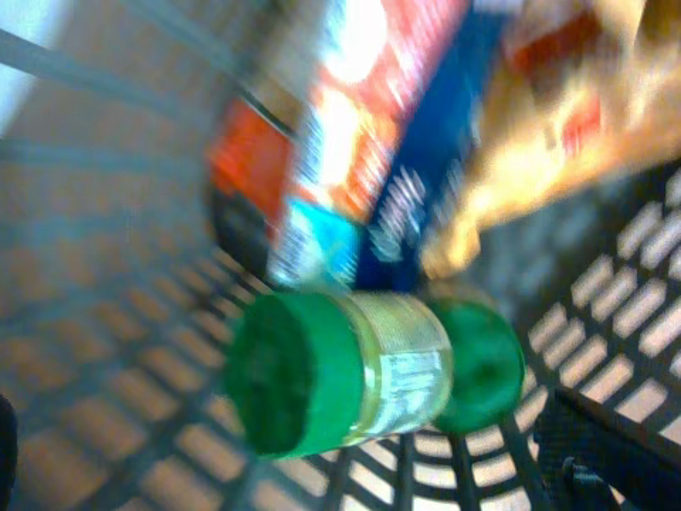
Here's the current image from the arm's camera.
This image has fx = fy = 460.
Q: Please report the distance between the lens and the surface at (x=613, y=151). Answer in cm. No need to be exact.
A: 20
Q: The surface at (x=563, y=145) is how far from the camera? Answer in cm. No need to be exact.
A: 19
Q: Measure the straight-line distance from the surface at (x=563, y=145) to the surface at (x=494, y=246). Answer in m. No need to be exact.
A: 0.12
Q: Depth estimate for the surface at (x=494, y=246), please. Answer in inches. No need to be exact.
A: 12
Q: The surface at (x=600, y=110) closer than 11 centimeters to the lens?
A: no
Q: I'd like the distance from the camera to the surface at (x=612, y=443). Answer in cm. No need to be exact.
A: 8
